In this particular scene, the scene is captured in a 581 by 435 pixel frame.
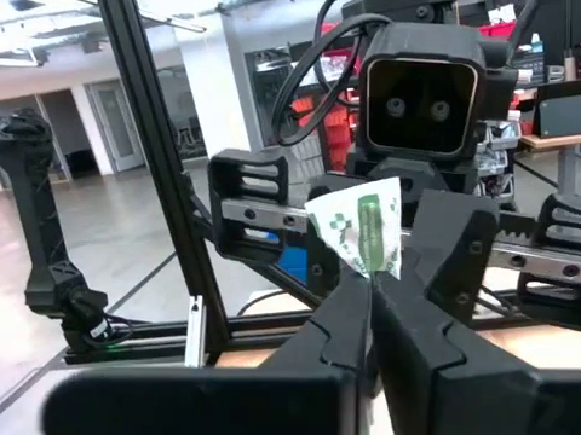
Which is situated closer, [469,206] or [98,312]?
[469,206]

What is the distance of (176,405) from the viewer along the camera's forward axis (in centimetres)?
3.7

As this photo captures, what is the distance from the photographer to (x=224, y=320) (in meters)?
0.644

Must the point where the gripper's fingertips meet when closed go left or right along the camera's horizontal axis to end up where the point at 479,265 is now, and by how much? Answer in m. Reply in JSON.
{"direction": "right", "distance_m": 0.054}

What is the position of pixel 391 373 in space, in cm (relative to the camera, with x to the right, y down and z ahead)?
(2.2, 3.4, 8.3)

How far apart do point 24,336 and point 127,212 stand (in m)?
2.453

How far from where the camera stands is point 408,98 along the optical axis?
0.167 meters

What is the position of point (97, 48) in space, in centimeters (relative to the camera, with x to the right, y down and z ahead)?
(-241.1, -212.4, 519.6)

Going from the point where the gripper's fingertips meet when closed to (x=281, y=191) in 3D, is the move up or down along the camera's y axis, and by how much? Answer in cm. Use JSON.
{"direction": "up", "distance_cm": 3.2}

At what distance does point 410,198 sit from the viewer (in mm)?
170

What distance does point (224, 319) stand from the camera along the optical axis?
64.4cm

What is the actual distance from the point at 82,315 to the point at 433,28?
700mm

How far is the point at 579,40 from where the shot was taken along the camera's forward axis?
3.754 meters

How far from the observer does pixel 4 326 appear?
2877 mm

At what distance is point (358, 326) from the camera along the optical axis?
2.79 inches

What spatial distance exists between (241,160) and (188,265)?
0.442 m

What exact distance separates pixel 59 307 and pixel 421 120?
2.203ft

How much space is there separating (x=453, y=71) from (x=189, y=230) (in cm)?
48.4

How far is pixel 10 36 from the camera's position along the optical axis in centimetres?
481.4

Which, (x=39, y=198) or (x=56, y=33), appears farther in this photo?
(x=56, y=33)

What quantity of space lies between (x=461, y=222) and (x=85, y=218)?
543.8cm

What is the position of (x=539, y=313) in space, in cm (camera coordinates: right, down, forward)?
(11.0, 4.3, 16.3)

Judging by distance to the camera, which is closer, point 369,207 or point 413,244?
point 369,207

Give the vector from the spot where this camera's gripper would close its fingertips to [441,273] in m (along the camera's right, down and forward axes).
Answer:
(0.037, 0.002, 0.039)

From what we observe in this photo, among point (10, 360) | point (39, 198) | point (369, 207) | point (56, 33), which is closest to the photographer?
point (369, 207)

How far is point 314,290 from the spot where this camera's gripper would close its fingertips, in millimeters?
80

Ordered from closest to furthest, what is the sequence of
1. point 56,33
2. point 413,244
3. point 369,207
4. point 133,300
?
point 369,207
point 413,244
point 133,300
point 56,33
